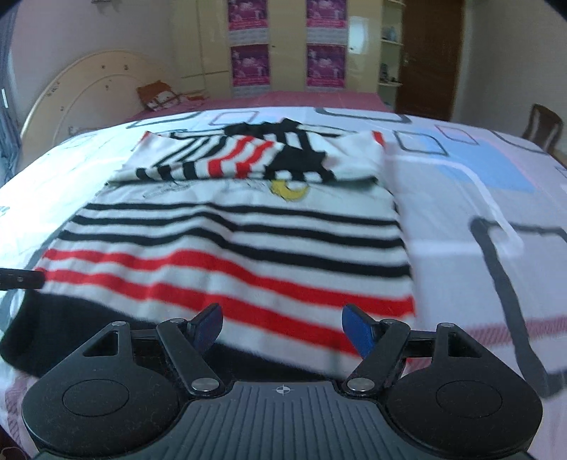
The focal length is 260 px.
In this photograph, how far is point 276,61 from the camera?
84.17 inches

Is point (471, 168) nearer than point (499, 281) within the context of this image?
No

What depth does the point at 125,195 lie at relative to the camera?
0.34 m

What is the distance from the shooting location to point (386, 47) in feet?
7.03

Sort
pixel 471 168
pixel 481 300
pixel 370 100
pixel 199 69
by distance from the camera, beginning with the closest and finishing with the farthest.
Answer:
1. pixel 481 300
2. pixel 471 168
3. pixel 370 100
4. pixel 199 69

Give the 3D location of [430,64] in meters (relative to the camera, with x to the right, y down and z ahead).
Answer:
(1.765, -2.175, 2.253)

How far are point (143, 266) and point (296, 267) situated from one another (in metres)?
0.14

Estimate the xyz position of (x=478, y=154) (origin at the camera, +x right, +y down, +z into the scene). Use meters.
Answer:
(0.433, -0.201, 0.444)

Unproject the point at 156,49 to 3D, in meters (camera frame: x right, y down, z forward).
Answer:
(-1.148, -1.763, 1.678)

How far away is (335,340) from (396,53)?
3274 mm

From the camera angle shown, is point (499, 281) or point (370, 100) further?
point (370, 100)

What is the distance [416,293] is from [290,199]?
0.571 feet

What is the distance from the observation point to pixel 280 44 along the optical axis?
201.2 cm

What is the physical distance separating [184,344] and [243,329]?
4.30 inches

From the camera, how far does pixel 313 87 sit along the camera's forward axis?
2308 millimetres

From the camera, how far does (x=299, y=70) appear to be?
219.5 cm

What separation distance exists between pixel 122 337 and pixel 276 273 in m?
0.16

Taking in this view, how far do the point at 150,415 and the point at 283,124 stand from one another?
0.54 m

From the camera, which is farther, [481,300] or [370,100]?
[370,100]

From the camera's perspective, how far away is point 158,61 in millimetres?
1772

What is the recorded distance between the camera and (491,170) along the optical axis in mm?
389

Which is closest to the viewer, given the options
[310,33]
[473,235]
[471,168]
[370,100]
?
[473,235]

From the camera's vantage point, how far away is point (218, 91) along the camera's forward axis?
92.86 inches
